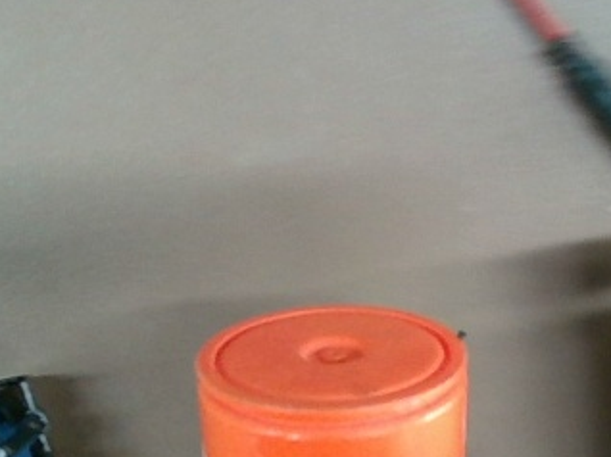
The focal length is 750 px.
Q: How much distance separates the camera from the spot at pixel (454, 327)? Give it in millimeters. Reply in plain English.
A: The spot at pixel (454, 327) has a depth from the camera of 215 mm.
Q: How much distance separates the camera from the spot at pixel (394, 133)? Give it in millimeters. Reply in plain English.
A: The spot at pixel (394, 133) has a depth from the camera of 205 mm.
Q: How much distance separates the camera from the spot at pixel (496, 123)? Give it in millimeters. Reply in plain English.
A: The spot at pixel (496, 123) has a depth from the camera of 203 mm.
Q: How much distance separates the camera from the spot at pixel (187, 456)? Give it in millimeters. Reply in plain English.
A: The spot at pixel (187, 456) has a depth from the camera of 227 mm.
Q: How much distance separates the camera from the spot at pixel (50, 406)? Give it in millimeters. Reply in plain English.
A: The spot at pixel (50, 406) has a depth from the camera of 226 mm.
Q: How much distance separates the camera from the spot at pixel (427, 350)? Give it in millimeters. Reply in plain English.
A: The spot at pixel (427, 350) has a depth from the camera of 126 mm.
